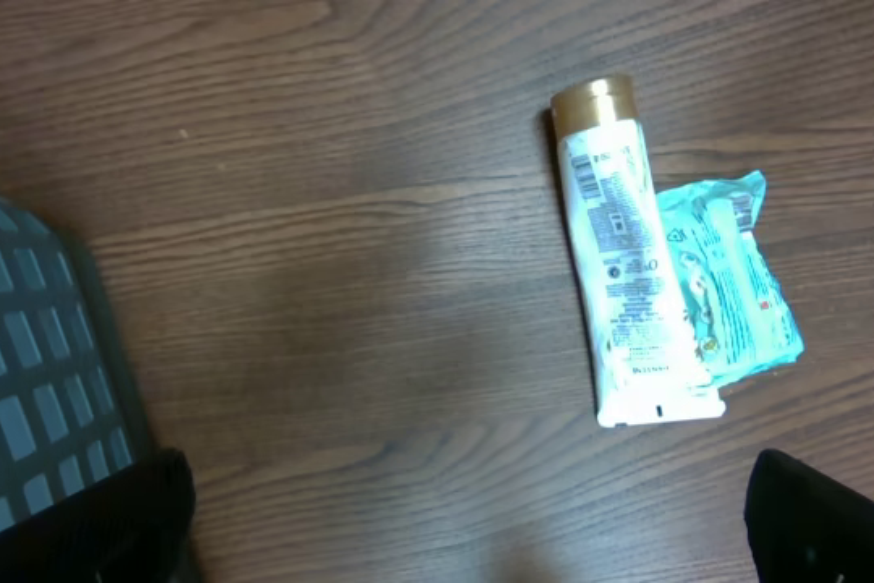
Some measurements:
gripper pushed 500 millimetres where it points... still short of the teal packet?
Answer: no
The gold cap sits on which side of the fingers, left or right?
Answer: right
Should the end effector go left or right so it's aligned with the teal packet?
Answer: right
Find the distance between the gold cap and the camera. Measure in mm. A rough figure will do.
Answer: 293 millimetres
